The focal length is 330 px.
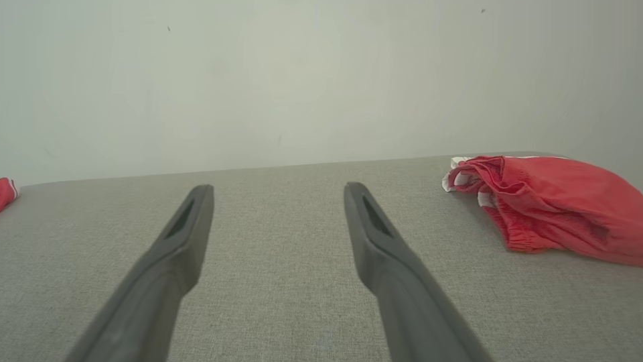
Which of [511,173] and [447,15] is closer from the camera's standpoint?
[511,173]

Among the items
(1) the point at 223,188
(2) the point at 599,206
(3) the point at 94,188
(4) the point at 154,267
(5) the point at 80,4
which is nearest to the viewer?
(4) the point at 154,267

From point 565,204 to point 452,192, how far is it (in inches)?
5.04

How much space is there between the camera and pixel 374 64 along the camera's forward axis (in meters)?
0.609

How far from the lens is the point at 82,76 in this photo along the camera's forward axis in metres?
0.655

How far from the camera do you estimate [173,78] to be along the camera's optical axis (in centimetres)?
64.4

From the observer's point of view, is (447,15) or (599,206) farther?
(447,15)

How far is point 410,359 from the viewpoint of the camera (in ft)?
0.210

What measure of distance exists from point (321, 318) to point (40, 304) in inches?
10.50

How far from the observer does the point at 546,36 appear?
573 millimetres

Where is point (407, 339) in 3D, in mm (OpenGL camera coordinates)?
(17, -32, -67)

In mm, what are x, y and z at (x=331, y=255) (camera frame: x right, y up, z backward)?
(9, -70, -308)

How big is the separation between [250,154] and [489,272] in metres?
0.527

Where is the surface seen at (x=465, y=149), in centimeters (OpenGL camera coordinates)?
(27.8, 6.1, -65.9)

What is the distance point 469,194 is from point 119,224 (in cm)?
42.5

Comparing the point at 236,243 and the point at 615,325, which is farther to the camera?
the point at 236,243

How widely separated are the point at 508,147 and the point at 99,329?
0.721 meters

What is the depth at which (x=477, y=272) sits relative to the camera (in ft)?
0.922

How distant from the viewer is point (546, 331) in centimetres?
23.0

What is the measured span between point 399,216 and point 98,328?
0.326m

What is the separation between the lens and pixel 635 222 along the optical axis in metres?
0.273

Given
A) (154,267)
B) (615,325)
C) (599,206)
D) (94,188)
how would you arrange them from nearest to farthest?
1. (154,267)
2. (615,325)
3. (599,206)
4. (94,188)

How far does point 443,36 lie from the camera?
22.98 inches
